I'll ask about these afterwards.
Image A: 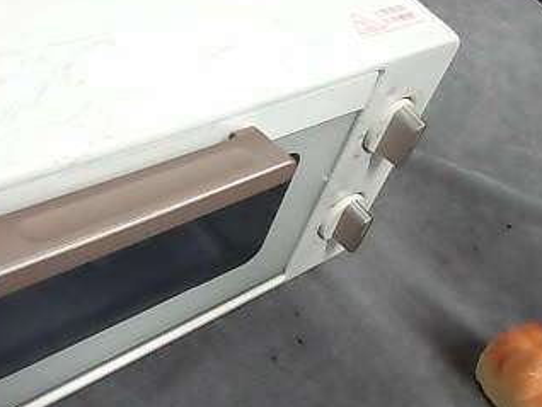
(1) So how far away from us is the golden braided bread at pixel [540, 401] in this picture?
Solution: around 47.4cm
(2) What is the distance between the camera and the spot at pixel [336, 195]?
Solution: around 45.6cm
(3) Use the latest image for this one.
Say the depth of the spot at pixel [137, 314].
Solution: around 40.1cm
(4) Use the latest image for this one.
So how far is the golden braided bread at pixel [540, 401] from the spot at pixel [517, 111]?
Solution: around 39.6cm
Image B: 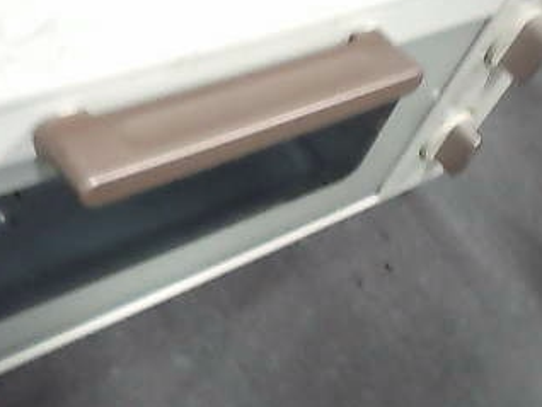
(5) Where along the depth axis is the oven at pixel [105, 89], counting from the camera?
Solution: around 22.5cm
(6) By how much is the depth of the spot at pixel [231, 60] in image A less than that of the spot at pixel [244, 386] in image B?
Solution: 6.4cm
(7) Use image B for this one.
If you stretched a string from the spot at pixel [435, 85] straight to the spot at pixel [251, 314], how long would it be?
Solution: around 15.7cm
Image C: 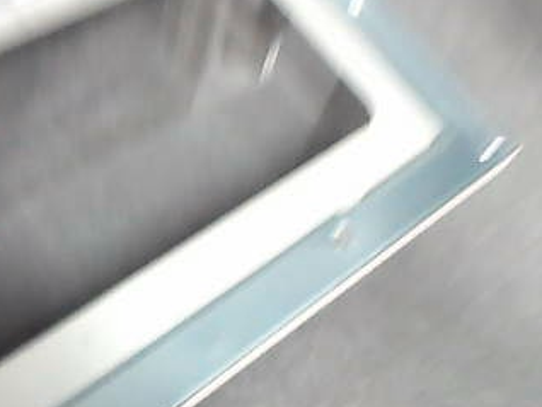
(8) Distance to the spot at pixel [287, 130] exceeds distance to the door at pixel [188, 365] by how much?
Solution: around 10.3cm
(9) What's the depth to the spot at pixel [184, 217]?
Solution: around 29.1cm
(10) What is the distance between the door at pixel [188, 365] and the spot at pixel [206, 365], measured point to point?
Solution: around 0.5cm
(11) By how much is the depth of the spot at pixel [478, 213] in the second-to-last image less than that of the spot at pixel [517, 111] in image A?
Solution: 27.0cm
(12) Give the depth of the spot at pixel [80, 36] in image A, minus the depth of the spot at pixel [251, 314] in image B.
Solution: -11.2cm
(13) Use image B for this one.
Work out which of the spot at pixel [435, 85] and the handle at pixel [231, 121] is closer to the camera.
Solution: the handle at pixel [231, 121]
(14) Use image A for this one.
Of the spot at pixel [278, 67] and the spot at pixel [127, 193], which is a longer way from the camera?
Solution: the spot at pixel [278, 67]
